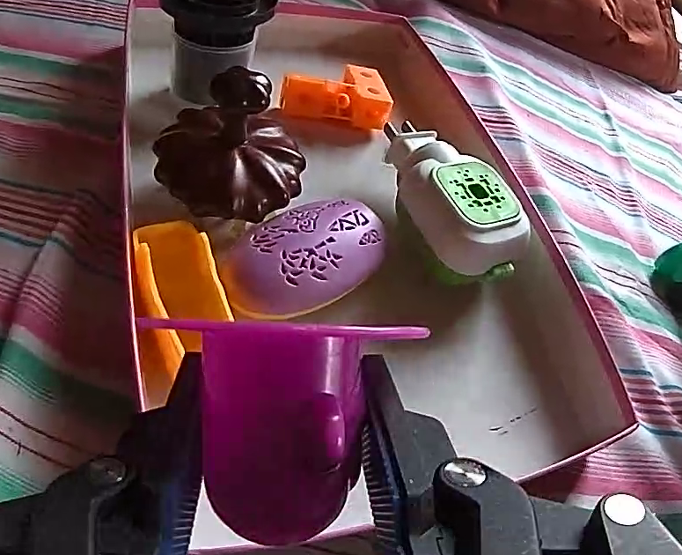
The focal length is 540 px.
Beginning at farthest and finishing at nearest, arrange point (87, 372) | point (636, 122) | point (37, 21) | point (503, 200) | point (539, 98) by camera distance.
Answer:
point (636, 122) > point (539, 98) > point (37, 21) > point (503, 200) > point (87, 372)

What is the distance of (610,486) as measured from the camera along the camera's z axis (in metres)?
0.213

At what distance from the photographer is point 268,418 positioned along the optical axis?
0.091 meters

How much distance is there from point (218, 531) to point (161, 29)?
0.274m

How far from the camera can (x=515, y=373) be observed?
231 millimetres

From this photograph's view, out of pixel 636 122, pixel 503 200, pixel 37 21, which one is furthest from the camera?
pixel 636 122

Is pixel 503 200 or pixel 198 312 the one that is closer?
pixel 198 312

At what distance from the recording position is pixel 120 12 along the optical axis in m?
0.310

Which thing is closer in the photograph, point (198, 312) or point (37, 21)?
point (198, 312)

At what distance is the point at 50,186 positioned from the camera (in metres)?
0.219

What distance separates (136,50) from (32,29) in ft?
0.268

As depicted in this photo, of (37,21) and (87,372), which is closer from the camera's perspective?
(87,372)

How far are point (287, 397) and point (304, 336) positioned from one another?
11mm

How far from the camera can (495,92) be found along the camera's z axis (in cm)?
36.0

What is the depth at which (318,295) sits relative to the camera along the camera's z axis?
19.8 cm

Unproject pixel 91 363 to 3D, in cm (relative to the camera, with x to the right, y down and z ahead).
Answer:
(-8.9, 3.3, 17.9)

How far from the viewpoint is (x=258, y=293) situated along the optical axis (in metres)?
0.190

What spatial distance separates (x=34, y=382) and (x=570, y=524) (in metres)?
0.170

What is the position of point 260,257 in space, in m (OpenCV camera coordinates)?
(-0.029, -0.007, 0.193)

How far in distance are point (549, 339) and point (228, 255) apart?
0.503 ft

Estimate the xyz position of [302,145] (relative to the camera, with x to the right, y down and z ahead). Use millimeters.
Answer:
(-20, -68, 275)

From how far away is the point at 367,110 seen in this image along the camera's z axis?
0.285m
